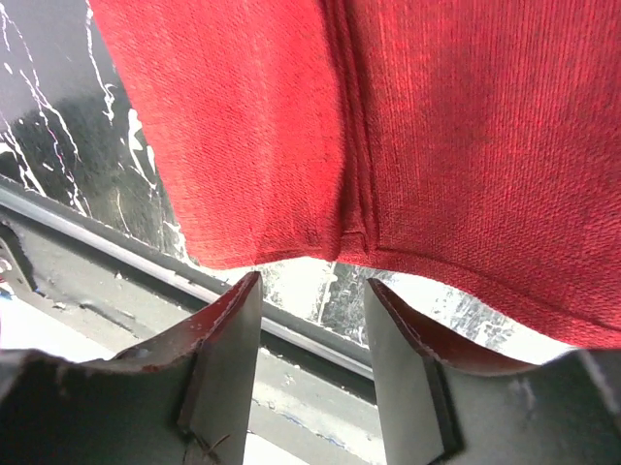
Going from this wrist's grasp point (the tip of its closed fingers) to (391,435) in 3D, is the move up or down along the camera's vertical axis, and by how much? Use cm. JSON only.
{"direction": "down", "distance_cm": 3.1}

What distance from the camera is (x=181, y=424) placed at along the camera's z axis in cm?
6.4

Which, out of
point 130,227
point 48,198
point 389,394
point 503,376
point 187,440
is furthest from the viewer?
point 48,198

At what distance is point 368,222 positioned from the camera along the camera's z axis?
13.3 cm

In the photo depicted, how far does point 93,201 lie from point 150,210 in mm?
46

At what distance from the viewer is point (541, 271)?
0.113 meters

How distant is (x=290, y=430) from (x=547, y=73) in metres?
0.263

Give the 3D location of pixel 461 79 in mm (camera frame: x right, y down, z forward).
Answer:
(38, -40, 97)

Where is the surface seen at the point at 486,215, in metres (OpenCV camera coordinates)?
(0.051, -0.006, 0.113)

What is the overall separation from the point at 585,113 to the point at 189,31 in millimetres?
111

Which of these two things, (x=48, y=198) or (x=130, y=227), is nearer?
(x=130, y=227)

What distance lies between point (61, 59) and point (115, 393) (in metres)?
0.173

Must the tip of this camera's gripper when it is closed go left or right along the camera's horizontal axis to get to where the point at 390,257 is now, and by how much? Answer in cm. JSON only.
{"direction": "right", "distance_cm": 3.0}

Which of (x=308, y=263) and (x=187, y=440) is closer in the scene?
(x=187, y=440)

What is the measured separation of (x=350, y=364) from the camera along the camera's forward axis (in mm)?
206

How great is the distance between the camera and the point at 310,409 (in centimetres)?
24.1

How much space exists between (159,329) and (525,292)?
24.0 cm

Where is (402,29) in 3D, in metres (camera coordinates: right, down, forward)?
(0.022, -0.053, 0.097)

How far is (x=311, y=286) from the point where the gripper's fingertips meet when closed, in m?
0.028

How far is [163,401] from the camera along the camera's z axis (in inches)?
2.20

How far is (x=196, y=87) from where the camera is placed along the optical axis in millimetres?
124

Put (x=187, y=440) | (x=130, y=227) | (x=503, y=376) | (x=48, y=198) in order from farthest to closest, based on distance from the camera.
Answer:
(x=48, y=198) > (x=130, y=227) > (x=187, y=440) > (x=503, y=376)

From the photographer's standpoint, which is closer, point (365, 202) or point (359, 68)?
point (359, 68)

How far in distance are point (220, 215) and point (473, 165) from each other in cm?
9.3

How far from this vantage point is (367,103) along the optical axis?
11.2 cm

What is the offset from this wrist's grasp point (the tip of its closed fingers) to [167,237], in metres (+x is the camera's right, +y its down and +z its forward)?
(-0.078, -0.019, 0.056)

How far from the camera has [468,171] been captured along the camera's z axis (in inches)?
4.32
